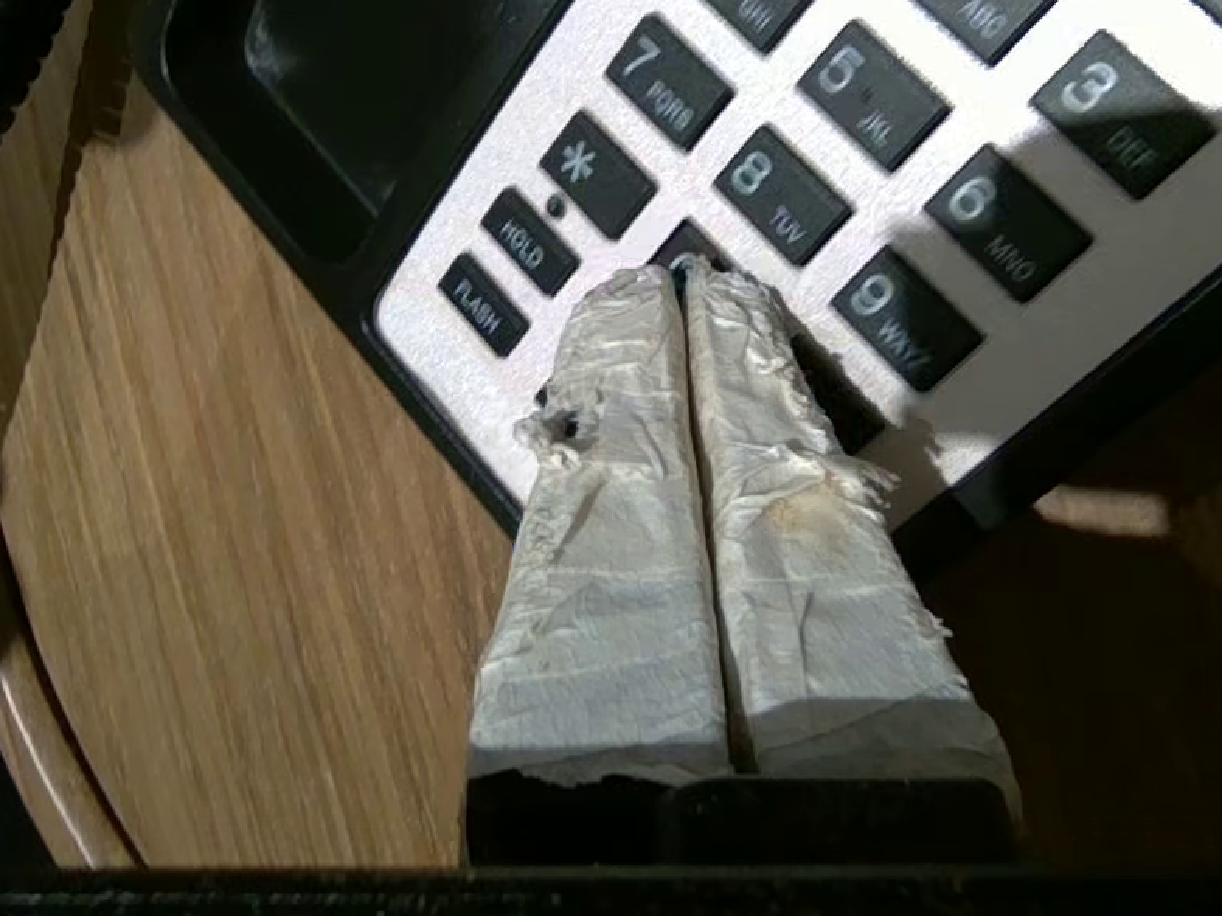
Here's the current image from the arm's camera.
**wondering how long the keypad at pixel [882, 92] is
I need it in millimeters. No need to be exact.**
around 15 mm

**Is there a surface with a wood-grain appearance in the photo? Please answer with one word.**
Yes

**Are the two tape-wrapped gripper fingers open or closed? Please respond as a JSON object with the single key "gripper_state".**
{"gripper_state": "closed"}

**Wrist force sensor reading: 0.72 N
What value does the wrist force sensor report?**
0.72 N

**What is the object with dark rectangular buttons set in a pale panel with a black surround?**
It is a telephone with a push-button keypad.

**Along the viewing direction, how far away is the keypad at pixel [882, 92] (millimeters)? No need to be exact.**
About 110 mm.

